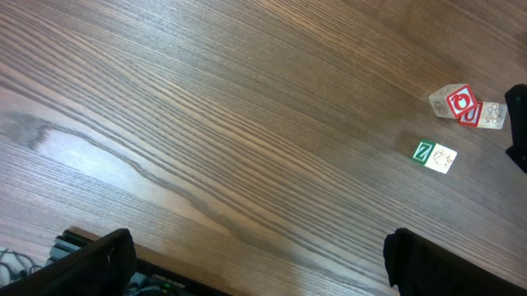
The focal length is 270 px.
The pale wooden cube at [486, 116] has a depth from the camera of thirty-one centimetres.
